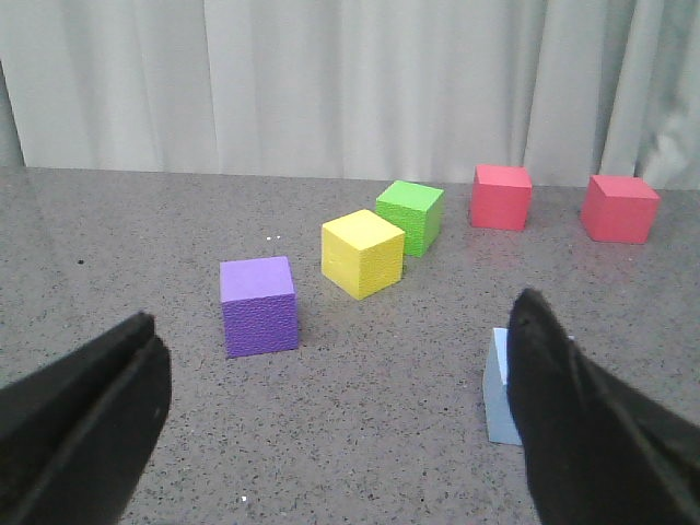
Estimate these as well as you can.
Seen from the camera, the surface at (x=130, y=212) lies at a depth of 68.8cm.
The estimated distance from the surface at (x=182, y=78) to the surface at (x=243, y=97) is 8.5cm.
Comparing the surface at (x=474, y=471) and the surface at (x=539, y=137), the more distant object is the surface at (x=539, y=137).
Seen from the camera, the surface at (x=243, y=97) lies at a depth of 73.9cm.
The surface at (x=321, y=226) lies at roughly 66.5cm from the camera.
